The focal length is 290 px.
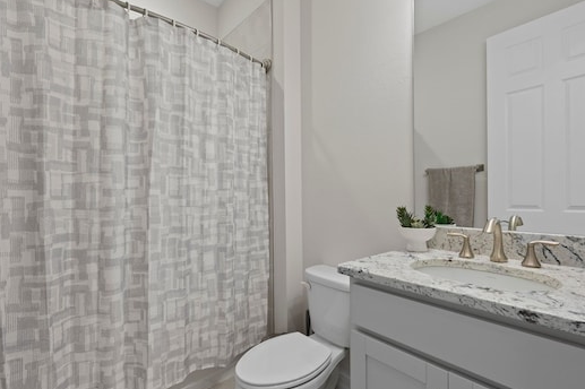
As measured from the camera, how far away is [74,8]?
1235mm

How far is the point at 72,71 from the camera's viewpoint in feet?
4.04

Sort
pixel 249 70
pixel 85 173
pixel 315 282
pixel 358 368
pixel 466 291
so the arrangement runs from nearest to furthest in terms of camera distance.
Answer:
pixel 466 291 → pixel 358 368 → pixel 85 173 → pixel 315 282 → pixel 249 70

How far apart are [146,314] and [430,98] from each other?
1.67 meters

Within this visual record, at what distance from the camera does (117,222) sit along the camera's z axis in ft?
4.24

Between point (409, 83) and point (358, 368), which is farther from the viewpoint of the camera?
point (409, 83)

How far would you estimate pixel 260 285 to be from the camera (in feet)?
6.14

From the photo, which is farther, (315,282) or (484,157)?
(315,282)

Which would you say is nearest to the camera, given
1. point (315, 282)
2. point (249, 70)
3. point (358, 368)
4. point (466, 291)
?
point (466, 291)

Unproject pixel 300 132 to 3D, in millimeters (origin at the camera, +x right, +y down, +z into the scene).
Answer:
(56, -420, 1962)

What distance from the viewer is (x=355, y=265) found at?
40.9 inches

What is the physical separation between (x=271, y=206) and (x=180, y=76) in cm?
97

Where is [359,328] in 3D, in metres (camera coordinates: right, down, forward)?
(0.24, 0.48, 1.02)

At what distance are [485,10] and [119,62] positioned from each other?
1598mm

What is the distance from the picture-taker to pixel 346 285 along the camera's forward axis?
141cm

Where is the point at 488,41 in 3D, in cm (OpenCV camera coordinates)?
(81, -63, 117)

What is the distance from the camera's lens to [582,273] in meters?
0.89

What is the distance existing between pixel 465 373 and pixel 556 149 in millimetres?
829

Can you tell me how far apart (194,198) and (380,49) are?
1273 mm

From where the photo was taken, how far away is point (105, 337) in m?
1.28

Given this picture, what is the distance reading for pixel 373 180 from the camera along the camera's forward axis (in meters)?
1.54

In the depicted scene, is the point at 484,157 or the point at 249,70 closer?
the point at 484,157

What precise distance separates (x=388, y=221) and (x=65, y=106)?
5.10 feet
